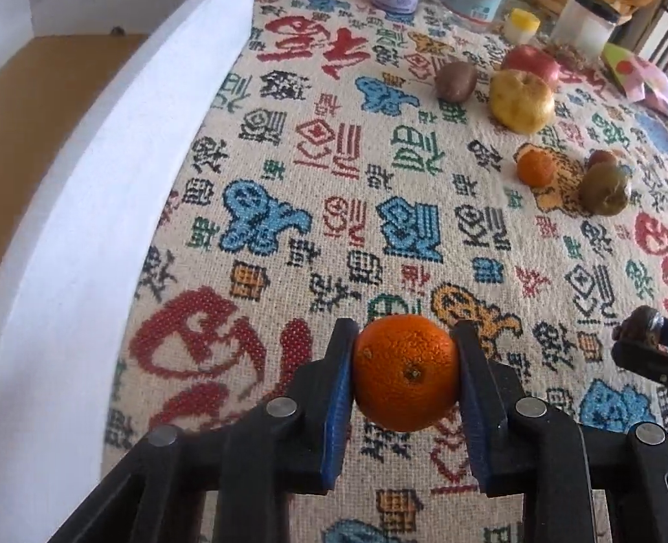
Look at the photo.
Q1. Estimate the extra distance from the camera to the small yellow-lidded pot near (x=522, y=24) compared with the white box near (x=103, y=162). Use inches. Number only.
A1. 11.2

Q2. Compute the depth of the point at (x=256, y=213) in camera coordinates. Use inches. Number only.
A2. 9.8

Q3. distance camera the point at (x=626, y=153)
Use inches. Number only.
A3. 14.4

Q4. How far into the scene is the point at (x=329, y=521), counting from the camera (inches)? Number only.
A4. 6.5

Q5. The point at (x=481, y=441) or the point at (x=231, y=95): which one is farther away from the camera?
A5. point at (x=231, y=95)

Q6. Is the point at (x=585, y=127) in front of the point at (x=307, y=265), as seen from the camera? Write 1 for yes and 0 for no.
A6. 0

